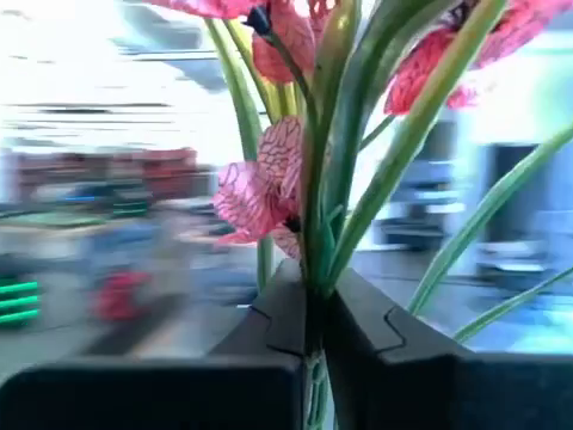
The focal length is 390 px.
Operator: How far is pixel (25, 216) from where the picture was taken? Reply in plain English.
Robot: Around 11.6 feet.
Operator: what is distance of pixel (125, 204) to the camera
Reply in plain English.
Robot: That's 12.3 feet.
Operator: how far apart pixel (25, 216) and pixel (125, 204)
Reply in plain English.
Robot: About 3.0 feet apart.
